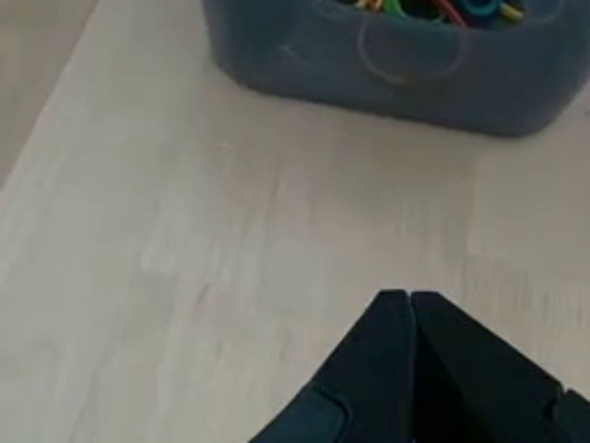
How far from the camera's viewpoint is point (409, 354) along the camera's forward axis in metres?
0.083

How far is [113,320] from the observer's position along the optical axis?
206 millimetres

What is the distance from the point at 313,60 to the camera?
0.225 meters

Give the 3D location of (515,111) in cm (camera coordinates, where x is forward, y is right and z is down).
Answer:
(22.9, 6.9, -3.4)

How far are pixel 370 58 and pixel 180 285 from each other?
0.283 feet

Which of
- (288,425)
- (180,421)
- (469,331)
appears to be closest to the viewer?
(288,425)

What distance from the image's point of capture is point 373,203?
0.230m

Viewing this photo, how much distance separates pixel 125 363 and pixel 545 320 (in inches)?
4.68

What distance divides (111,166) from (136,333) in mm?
55

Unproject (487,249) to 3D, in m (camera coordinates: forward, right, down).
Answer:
(0.225, 0.059, 0.008)

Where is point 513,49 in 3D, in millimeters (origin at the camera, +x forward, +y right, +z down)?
(203, 61, -48)

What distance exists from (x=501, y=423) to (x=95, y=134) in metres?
0.192

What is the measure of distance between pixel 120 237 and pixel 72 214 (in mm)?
16

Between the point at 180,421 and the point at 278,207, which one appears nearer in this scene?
the point at 180,421

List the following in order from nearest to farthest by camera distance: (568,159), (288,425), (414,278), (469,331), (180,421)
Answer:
(288,425), (469,331), (180,421), (414,278), (568,159)

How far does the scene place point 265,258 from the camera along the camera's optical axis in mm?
219

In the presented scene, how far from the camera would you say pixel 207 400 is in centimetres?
19.7

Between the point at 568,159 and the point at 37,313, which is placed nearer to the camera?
the point at 37,313

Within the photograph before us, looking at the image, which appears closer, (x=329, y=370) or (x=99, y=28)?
(x=329, y=370)

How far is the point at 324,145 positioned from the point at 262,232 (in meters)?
0.038

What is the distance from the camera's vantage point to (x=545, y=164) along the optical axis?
24.1cm

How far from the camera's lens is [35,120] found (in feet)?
0.774

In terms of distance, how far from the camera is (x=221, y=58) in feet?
0.792
